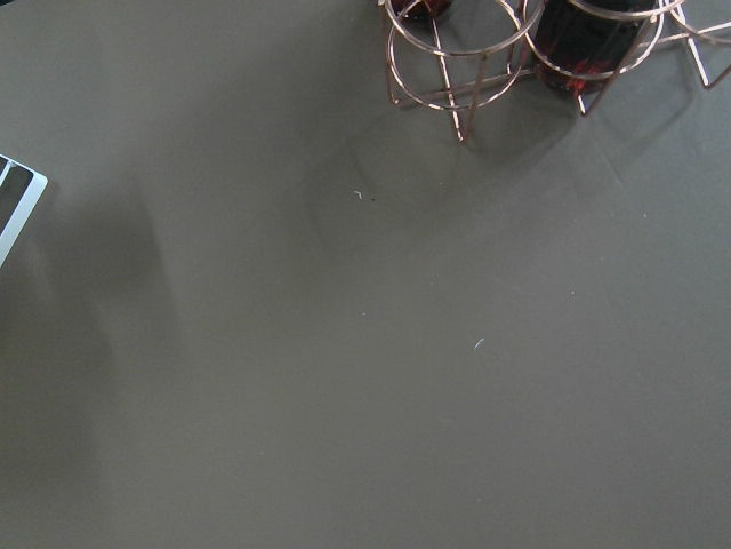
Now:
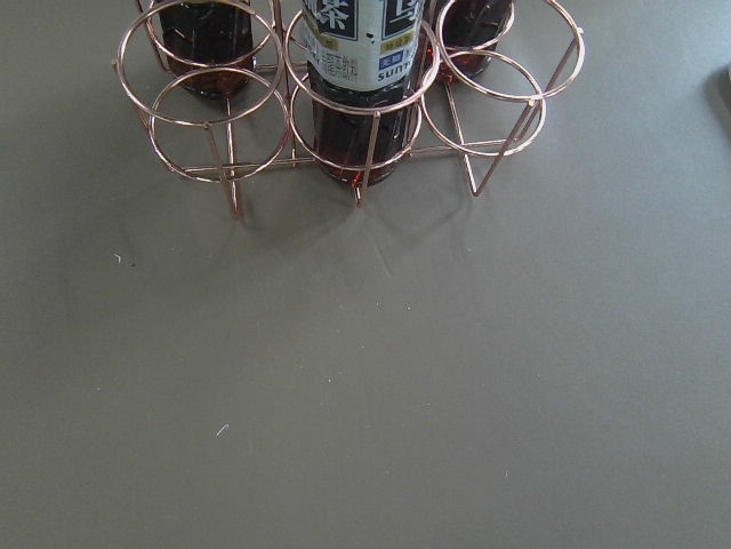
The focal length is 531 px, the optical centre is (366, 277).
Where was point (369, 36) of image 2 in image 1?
out of view
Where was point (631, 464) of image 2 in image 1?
out of view
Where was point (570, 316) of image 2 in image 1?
out of view
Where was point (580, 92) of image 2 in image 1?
out of view
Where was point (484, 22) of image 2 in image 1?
out of view
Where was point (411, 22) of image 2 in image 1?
out of view
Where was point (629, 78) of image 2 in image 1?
out of view
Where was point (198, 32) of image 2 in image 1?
out of view
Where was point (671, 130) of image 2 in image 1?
out of view
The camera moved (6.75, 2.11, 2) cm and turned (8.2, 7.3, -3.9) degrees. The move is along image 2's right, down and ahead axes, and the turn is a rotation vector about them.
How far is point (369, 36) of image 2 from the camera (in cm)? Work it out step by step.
In image 1: out of view, so can't triangulate
Estimated depth ≈ 26.4 cm
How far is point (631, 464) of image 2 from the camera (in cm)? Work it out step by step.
In image 1: out of view, so can't triangulate
Estimated depth ≈ 35.1 cm
